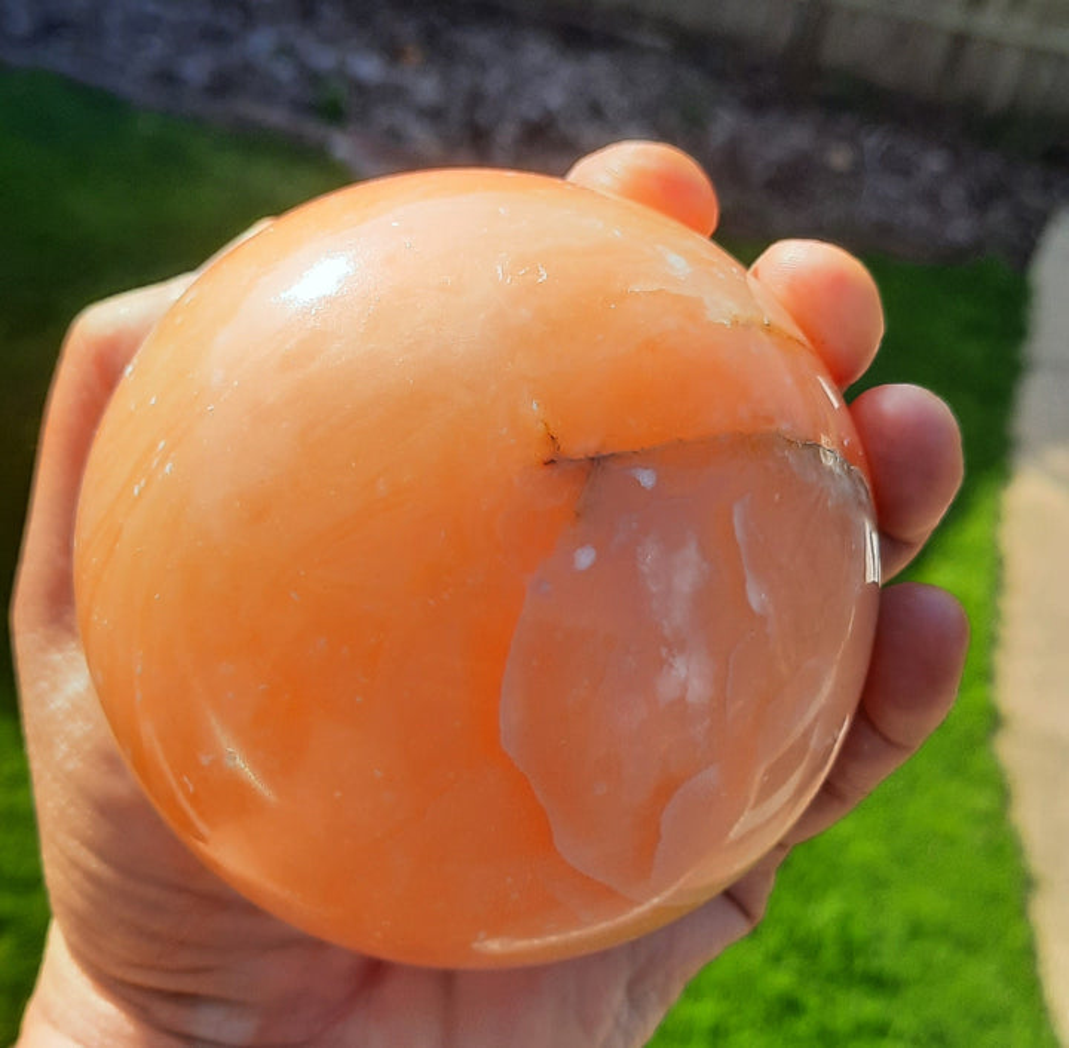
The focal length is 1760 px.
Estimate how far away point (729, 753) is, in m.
0.210
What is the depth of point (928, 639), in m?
0.265
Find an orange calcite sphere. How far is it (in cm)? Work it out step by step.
Location: (480, 569)
Edge pixels: (118, 391), (836, 741)
Size in pixels = sqrt((836 - 118)^2 + (741 - 391)^2) = 799 px
Physical size ≈ 9.4 cm
Depth = focal length * physical size / size in pixels = 1760 * 9.4 / 799 = 20.7 cm
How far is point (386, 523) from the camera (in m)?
0.200
